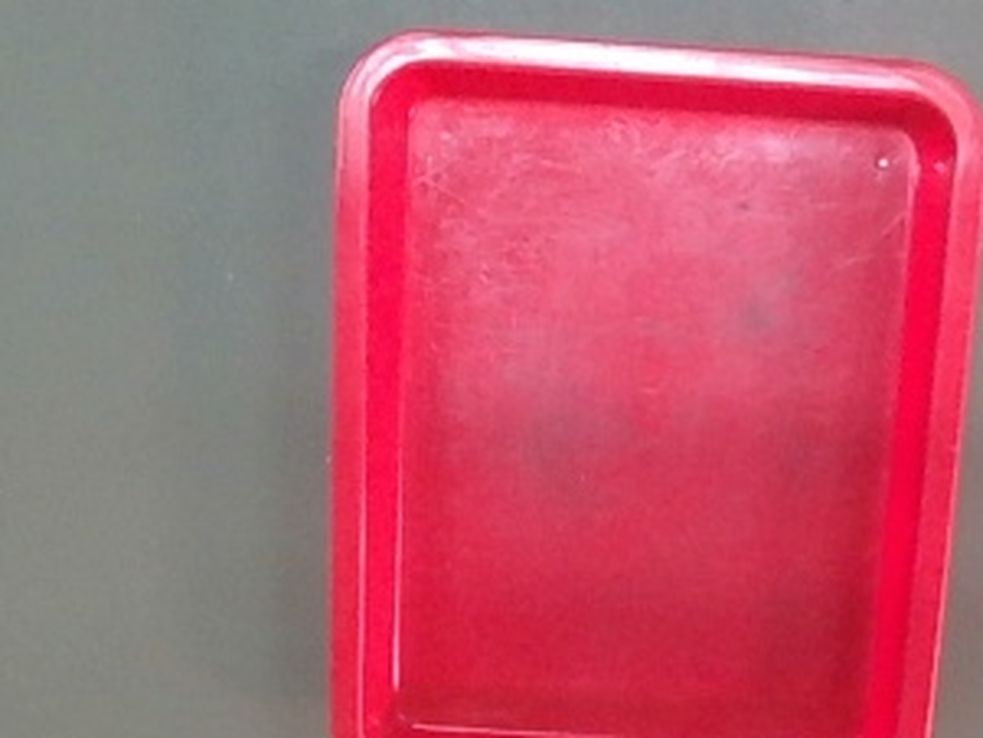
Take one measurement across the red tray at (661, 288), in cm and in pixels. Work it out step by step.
True span ≈ 26.3 cm
Opposite edges: (339, 412), (958, 449)
Span in pixels = √((958 - 339)² + (449 - 412)²) = 620 px
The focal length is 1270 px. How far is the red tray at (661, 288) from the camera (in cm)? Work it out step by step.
Distance = focal length · true span / span in pixels = 1270 · 26.3 / 620 = 53.9 cm
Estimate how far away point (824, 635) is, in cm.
57.9
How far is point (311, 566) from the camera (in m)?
0.574
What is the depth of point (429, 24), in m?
0.533
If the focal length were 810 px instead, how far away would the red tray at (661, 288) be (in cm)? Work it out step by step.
Distance = focal length · true span / span in pixels = 810 · 26.3 / 620 = 34.4 cm
